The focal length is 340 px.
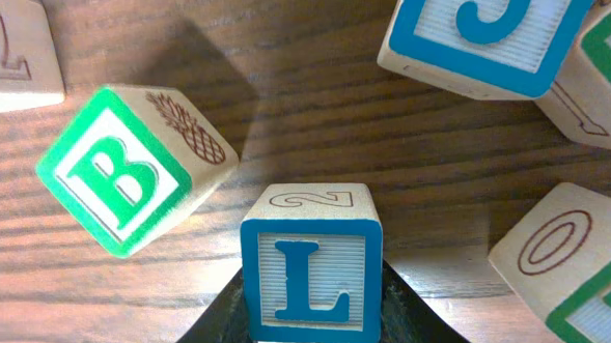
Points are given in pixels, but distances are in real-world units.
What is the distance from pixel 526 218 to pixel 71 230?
0.473 feet

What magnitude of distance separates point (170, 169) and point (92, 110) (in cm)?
2.2

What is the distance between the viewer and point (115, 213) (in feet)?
0.255

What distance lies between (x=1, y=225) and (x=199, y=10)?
107 millimetres

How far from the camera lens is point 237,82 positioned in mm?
98

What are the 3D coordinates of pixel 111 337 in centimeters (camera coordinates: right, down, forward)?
(-7.2, 6.2, 12.4)

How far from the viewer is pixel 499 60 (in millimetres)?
59

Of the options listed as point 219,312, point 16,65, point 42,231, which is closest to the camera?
point 219,312

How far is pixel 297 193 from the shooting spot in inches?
3.55

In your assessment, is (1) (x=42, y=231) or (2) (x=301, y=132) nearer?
(2) (x=301, y=132)

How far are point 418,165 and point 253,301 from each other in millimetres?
57

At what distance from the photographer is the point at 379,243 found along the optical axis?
70mm

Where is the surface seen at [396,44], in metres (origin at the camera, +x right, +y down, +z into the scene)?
(0.017, -0.023, 0.061)

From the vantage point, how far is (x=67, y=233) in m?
0.118

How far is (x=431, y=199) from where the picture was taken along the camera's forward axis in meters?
0.097

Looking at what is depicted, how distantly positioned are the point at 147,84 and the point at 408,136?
79 mm

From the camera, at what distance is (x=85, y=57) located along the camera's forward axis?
0.103 metres

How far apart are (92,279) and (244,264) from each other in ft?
0.263

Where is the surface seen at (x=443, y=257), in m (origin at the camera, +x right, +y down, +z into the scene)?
(0.041, 0.025, 0.100)

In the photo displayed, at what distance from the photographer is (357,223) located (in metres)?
0.070

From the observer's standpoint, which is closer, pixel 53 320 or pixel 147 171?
pixel 147 171

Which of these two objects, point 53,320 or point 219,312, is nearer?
point 219,312

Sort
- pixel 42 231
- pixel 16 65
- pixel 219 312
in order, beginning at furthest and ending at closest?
pixel 42 231, pixel 16 65, pixel 219 312
